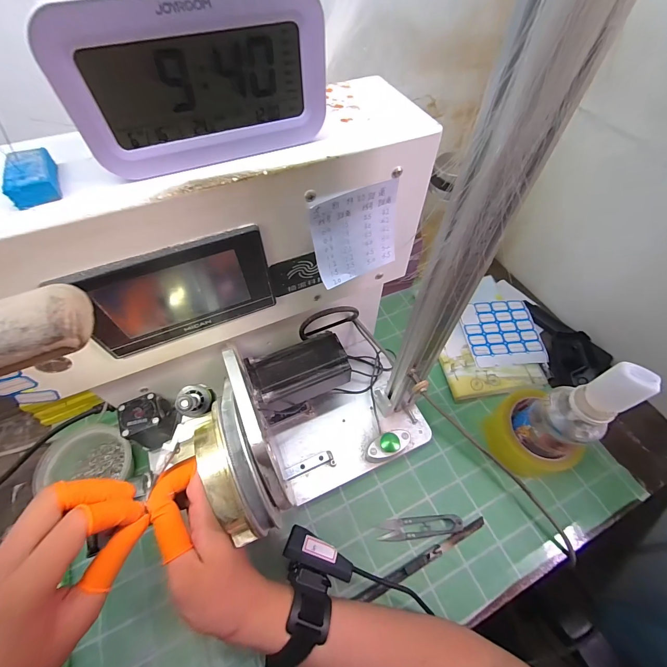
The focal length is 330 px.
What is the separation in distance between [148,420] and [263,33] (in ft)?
1.147

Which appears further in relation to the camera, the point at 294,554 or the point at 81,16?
the point at 294,554

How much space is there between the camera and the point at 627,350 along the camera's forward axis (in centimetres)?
48.7

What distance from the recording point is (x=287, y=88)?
193 mm

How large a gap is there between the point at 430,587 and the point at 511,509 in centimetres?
13.6

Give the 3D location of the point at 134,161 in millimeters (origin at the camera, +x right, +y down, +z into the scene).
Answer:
(-113, -98, 187)

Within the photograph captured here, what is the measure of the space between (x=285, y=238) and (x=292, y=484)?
29.8 cm

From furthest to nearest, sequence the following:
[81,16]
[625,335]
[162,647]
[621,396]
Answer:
[625,335], [162,647], [621,396], [81,16]

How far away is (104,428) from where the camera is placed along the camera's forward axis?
0.426 m

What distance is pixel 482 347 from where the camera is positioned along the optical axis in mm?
513

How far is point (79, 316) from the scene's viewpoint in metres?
0.110

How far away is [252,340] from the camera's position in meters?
0.398

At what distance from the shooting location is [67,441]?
0.399 m

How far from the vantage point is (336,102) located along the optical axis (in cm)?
25.3

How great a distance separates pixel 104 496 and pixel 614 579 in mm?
789

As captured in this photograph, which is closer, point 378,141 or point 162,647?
point 378,141

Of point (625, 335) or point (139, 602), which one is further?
point (625, 335)

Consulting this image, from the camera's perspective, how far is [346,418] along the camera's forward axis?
0.449 m

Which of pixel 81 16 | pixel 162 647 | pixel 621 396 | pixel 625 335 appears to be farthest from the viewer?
pixel 625 335

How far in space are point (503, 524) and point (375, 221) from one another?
384 mm

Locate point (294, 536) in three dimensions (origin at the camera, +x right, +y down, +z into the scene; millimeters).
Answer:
(-40, 204, 332)

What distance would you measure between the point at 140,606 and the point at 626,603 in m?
0.730

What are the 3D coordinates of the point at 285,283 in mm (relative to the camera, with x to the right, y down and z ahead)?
(-41, -43, 284)
